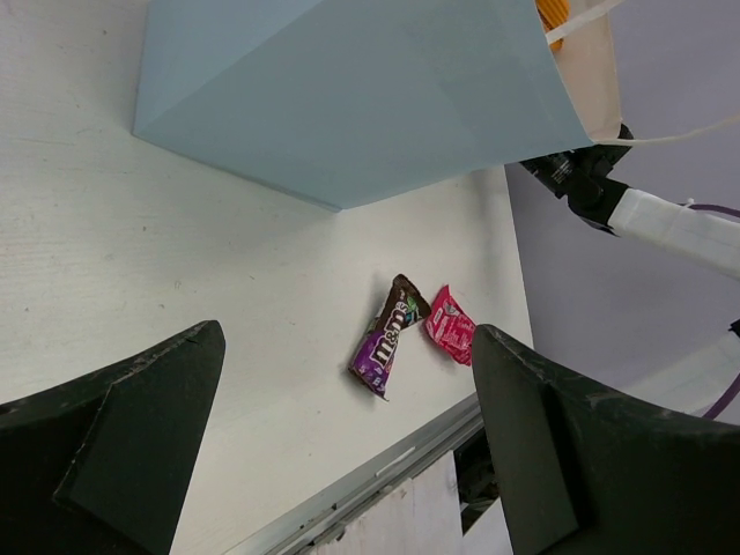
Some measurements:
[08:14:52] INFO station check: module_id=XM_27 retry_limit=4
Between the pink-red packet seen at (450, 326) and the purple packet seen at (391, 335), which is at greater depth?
pink-red packet
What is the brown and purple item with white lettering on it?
An M&M's packet
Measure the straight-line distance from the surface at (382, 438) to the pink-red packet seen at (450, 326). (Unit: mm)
176
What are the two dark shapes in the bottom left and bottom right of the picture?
The gripper's fingers
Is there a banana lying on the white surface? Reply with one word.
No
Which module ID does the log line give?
XM_27
